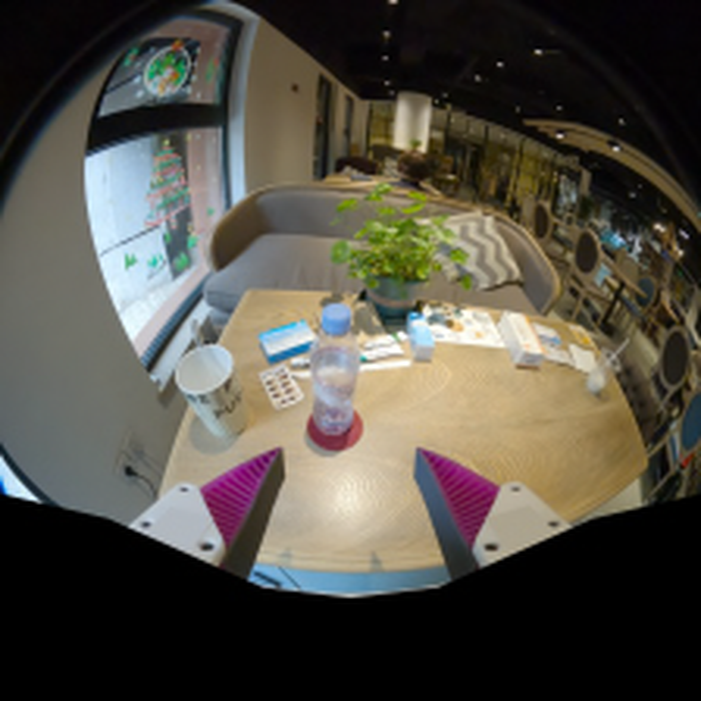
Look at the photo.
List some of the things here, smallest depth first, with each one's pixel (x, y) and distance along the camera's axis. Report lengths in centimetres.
- clear plastic bottle: [333, 355]; 30.3 cm
- white paper cup: [208, 380]; 38.1 cm
- red round coaster: [333, 442]; 40.9 cm
- pill blister pack: [283, 389]; 47.7 cm
- green potted plant: [395, 251]; 52.1 cm
- blue medicine box: [295, 339]; 53.9 cm
- white medicine box: [517, 333]; 57.5 cm
- striped pillow: [489, 264]; 125.3 cm
- gray sofa: [283, 236]; 143.5 cm
- black chair: [542, 220]; 221.9 cm

